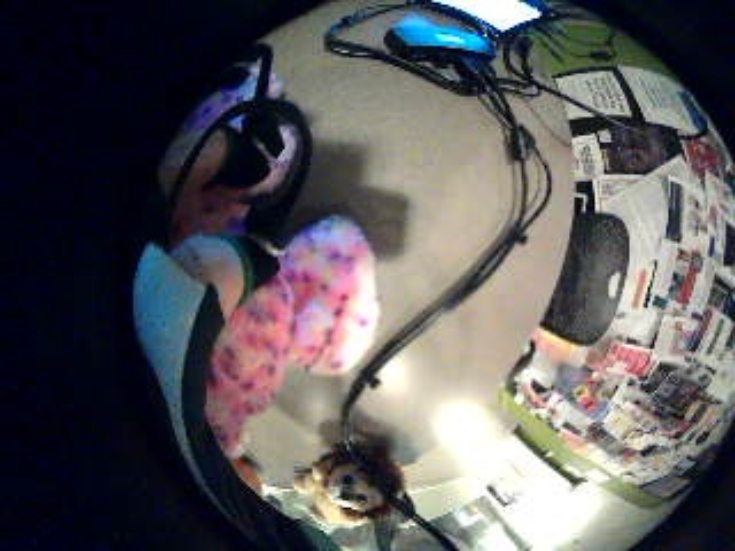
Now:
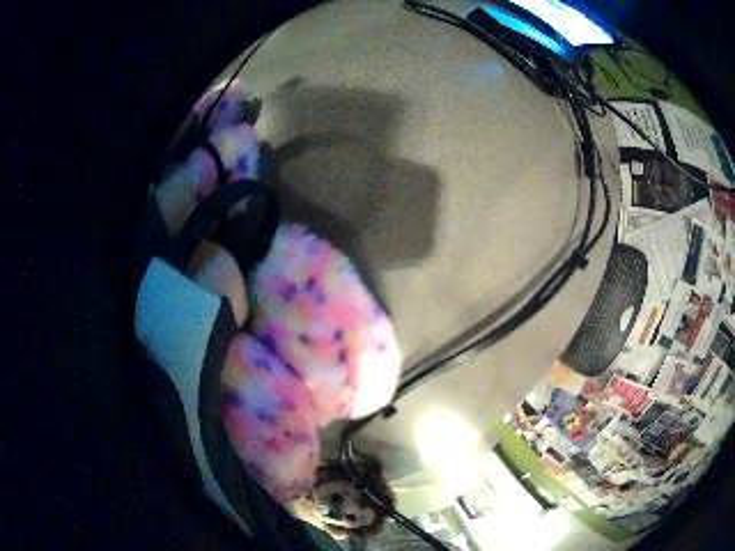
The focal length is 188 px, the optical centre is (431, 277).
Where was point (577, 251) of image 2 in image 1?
[515, 229]
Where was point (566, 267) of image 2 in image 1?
[504, 246]
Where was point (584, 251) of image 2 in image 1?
[522, 228]
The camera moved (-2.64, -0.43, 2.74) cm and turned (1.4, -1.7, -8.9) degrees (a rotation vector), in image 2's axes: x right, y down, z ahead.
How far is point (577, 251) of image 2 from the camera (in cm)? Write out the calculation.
In image 1: (515, 229)
Lens distortion: too large to triangulate
Estimated depth ~ 9.8 cm
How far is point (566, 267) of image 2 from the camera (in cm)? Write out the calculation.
In image 1: (504, 246)
Lens distortion: too large to triangulate
Estimated depth ~ 9.9 cm
